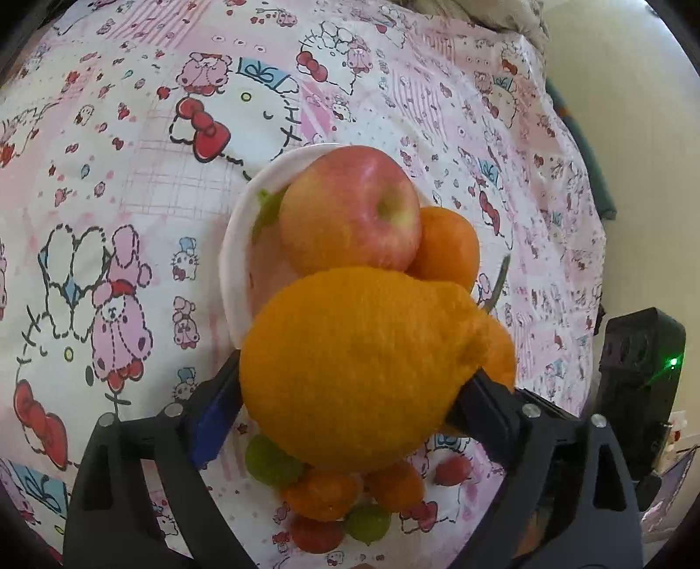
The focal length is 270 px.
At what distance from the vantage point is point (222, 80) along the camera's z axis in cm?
15.2

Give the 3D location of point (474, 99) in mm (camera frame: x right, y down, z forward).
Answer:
(248, -367, 415)

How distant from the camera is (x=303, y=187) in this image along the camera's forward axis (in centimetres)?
12.6

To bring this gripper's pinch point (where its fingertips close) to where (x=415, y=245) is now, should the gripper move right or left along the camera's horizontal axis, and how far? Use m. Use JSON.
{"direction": "right", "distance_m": 0.036}

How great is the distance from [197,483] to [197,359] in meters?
0.088

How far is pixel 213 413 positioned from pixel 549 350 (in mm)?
489

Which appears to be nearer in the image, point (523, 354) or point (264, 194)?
point (264, 194)

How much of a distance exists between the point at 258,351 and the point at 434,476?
228mm

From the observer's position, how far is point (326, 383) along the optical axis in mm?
74

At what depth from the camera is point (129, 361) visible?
9.5 centimetres

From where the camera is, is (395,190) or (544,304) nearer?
(395,190)

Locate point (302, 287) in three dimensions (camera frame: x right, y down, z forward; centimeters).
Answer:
(-1.6, 0.2, 8.7)

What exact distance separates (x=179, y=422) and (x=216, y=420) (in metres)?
0.014

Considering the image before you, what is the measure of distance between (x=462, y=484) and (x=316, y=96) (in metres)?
0.420

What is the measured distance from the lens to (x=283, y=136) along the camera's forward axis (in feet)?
0.581

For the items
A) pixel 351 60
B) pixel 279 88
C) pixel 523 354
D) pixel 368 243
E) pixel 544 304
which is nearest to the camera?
pixel 368 243

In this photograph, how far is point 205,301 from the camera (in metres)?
0.130

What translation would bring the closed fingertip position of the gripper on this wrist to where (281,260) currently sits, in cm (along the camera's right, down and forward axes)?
(-4.3, -4.7, 3.0)

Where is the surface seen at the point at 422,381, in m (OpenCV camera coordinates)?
(0.022, 0.031, 0.076)

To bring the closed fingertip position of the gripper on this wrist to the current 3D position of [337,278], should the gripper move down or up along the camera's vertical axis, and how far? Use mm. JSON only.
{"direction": "up", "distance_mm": 35}

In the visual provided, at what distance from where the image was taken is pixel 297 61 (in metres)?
0.201

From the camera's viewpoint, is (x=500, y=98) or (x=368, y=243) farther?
(x=500, y=98)

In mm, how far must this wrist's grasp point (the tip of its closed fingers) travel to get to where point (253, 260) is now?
72

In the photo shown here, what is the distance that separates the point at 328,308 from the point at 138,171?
0.144 metres

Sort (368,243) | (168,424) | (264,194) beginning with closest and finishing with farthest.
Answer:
(168,424)
(368,243)
(264,194)

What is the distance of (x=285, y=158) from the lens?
153mm

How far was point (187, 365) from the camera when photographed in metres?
0.115
